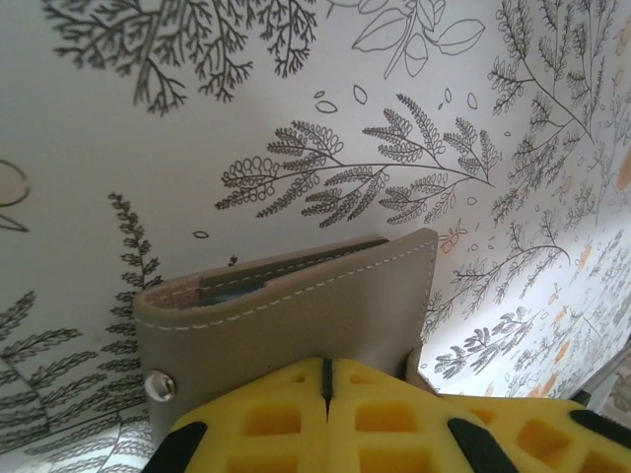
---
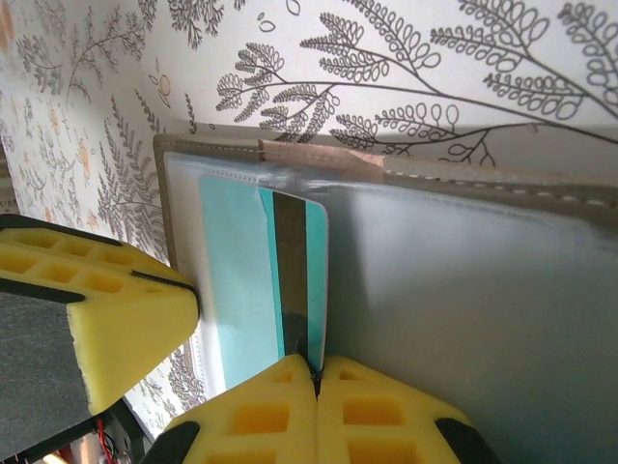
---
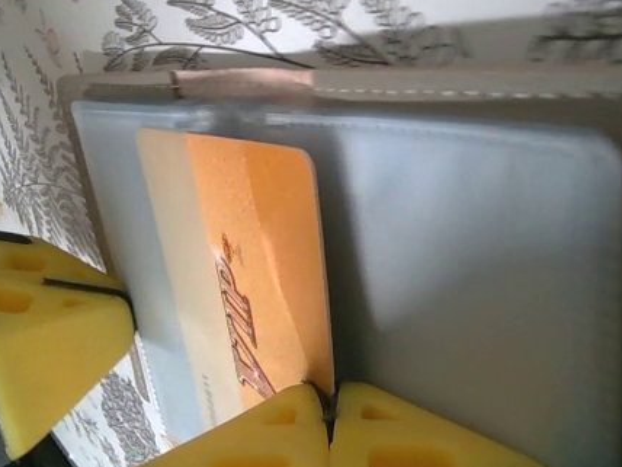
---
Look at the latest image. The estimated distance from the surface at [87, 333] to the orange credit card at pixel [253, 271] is 0.067 m.
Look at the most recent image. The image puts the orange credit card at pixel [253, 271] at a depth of 0.098 m.
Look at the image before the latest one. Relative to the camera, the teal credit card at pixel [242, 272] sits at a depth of 0.102 m.
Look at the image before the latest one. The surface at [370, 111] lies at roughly 0.080 m from the camera.
